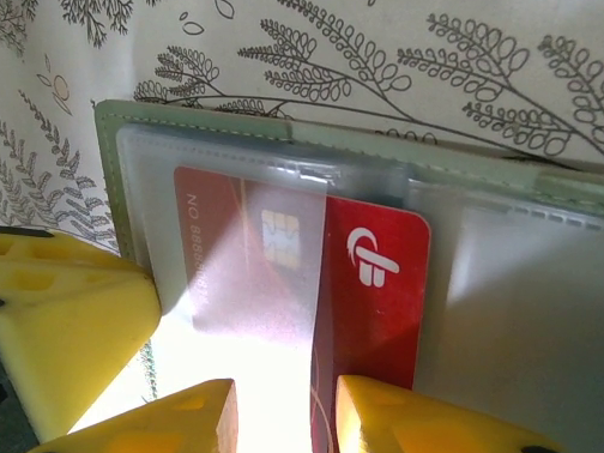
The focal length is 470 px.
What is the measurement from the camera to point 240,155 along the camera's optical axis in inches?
3.62

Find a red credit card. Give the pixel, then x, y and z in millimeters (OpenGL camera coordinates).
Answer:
[375, 282], at (13, -10, -81)

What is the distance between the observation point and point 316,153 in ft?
0.28

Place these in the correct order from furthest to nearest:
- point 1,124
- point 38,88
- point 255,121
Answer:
point 1,124 → point 38,88 → point 255,121

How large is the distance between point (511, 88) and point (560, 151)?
0.01 m

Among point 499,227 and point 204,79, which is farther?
point 204,79

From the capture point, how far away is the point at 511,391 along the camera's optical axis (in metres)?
0.08

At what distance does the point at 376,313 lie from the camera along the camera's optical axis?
0.08 metres

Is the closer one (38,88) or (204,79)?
(204,79)

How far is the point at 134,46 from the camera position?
109mm

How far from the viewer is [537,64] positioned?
0.06 meters

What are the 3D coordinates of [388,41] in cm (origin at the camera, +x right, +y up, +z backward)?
(1.4, 2.9, -7.4)

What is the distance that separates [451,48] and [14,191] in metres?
0.18

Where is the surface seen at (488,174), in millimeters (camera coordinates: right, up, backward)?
(27, 8, -69)

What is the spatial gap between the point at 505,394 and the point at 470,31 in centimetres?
5.8

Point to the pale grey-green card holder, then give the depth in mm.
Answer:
[195, 126], 104 mm

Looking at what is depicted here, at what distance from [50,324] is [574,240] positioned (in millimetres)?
96

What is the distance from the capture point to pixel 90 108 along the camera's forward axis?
0.13 m

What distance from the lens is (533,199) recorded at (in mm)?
66
